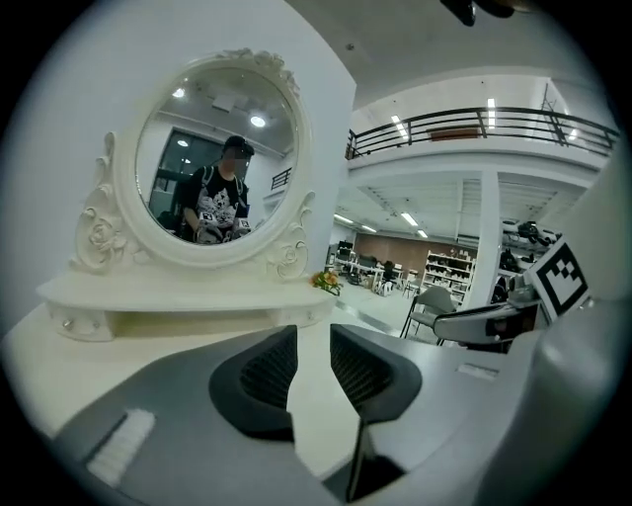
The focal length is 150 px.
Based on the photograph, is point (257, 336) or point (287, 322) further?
point (287, 322)

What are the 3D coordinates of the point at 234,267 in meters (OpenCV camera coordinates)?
(-0.215, 0.041, 0.362)

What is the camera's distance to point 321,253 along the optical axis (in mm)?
611

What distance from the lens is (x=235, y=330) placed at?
308mm

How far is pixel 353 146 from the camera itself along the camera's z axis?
2891 millimetres

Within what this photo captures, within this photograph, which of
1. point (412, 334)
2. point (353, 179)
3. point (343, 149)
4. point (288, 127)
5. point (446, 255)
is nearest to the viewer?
point (288, 127)

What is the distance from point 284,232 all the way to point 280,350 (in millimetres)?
381

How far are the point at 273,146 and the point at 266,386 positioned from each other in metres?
0.53

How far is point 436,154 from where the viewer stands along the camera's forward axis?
1.61 m

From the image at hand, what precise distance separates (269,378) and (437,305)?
203.7cm

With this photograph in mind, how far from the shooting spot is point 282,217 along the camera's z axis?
415 mm

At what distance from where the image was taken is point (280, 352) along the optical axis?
0.272ft

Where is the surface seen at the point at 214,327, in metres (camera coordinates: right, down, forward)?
(-0.242, 0.181, 0.292)

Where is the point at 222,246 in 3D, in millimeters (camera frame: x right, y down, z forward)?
(-228, -13, 328)

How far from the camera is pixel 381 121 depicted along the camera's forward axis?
7.811 ft

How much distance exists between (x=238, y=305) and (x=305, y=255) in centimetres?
27.7

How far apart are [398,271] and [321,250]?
493.9 centimetres

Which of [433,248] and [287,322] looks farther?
[433,248]

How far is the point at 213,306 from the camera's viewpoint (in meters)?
0.25

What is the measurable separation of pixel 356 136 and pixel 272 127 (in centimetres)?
342.6

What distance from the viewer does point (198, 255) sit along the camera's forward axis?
28.8 cm

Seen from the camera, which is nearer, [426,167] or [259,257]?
[259,257]

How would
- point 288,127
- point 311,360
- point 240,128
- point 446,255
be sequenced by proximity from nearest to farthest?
1. point 311,360
2. point 240,128
3. point 288,127
4. point 446,255
